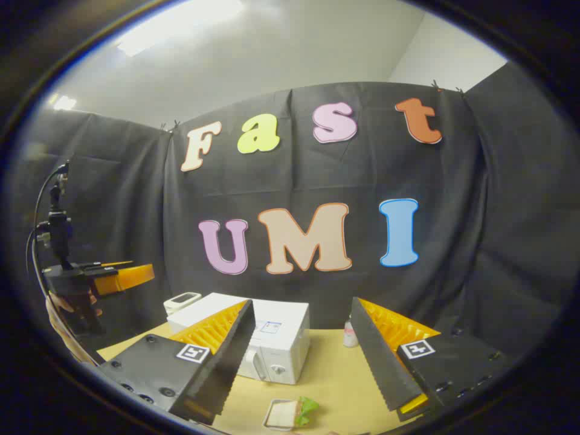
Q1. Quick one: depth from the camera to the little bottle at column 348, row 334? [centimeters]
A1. Approximately 57.9 cm

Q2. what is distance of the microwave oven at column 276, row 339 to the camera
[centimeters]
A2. Approximately 41.6 cm

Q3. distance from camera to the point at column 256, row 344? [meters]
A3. Approximately 0.393 m

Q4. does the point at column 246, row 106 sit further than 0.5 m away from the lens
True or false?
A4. True

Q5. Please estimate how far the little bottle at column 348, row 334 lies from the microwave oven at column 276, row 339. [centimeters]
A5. Approximately 33.3 cm

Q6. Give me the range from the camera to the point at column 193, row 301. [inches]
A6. Approximately 30.9 in

